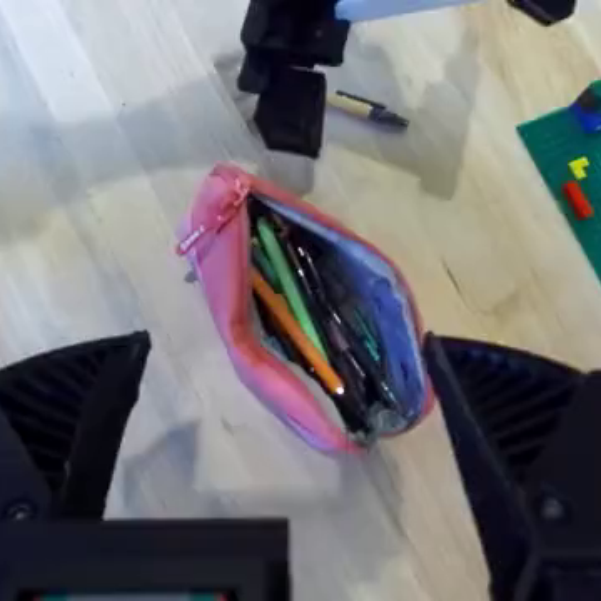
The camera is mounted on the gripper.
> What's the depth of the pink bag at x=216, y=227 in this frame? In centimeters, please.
The pink bag at x=216, y=227 sits about 39.3 centimeters away.
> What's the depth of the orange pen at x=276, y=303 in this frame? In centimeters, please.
The orange pen at x=276, y=303 sits about 42.3 centimeters away.
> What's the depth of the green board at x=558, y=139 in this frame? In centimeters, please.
The green board at x=558, y=139 sits about 52.6 centimeters away.
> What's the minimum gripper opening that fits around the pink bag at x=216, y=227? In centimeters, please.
About 12.1 centimeters, judging by the image.
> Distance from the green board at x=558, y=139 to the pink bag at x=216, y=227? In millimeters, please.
324 millimeters or so.
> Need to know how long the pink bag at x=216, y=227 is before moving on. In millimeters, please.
Maybe 217 millimeters.
